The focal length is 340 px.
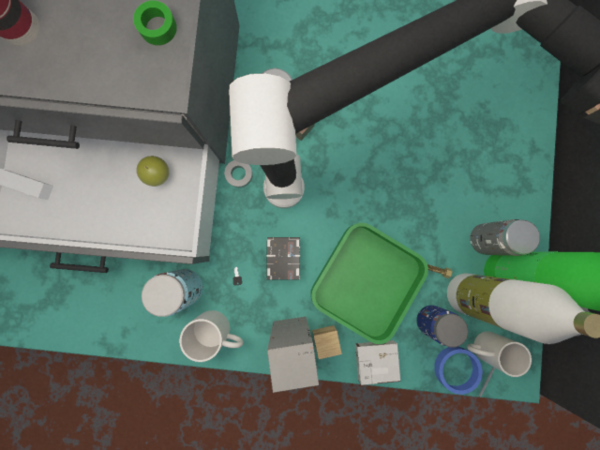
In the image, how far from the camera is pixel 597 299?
0.493 metres

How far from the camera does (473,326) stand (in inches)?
28.98

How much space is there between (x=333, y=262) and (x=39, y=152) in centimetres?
67.0

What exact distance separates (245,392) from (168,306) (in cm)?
96.3

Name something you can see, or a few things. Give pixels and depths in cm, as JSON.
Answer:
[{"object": "jar", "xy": [172, 292], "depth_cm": 59.0}, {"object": "mug", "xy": [207, 337], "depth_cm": 71.2}]

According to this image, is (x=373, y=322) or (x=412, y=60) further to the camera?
(x=373, y=322)

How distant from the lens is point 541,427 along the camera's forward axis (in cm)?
141.4

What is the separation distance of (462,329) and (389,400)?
3.064ft

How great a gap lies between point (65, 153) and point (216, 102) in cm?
37.1

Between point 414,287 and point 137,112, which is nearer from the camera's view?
point 137,112

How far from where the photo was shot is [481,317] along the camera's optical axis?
0.626 m

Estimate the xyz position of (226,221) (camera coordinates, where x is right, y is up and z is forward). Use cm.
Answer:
(-15.9, 0.7, 73.4)

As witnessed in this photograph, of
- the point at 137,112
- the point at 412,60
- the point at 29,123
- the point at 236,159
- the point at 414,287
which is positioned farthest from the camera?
the point at 414,287

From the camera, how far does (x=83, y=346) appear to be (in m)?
0.706

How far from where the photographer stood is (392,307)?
0.730 metres

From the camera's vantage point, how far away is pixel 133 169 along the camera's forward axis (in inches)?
28.58

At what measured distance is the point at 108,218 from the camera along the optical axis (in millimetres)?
717

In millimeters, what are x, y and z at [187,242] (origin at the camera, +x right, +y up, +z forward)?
(-238, -37, 719)
